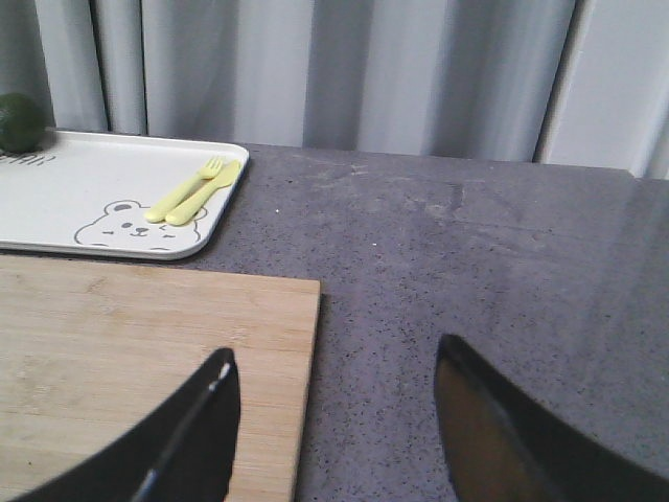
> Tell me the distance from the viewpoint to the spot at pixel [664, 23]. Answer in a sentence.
Its depth is about 61.4cm.
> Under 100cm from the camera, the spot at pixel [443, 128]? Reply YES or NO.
YES
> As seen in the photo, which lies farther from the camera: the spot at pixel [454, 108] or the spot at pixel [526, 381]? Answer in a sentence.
The spot at pixel [454, 108] is further away.
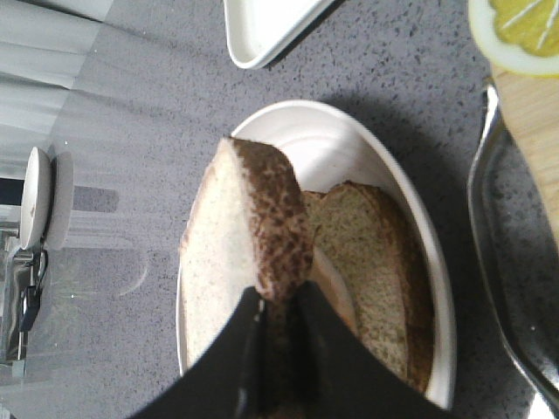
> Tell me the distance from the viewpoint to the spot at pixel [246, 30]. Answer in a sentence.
Its depth is about 29.3cm.
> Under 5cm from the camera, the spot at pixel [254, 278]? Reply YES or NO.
NO
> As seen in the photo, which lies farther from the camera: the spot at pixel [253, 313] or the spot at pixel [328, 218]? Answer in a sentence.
The spot at pixel [328, 218] is further away.
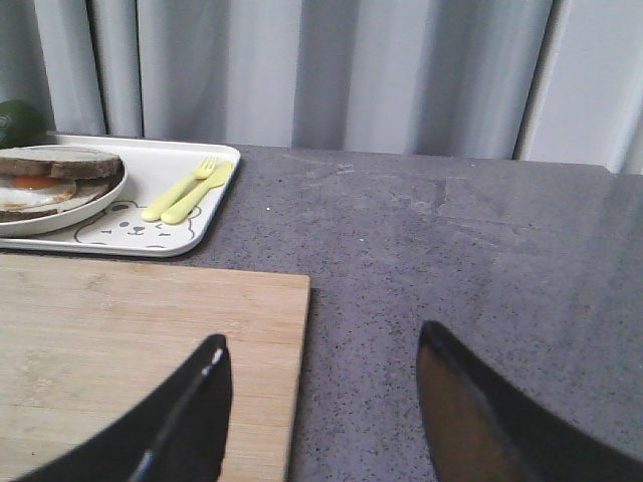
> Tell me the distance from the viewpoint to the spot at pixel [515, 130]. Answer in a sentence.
Its depth is about 70.9cm.
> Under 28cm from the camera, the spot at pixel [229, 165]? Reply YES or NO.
NO
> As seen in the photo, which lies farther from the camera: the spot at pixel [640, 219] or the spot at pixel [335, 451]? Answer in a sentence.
The spot at pixel [640, 219] is further away.
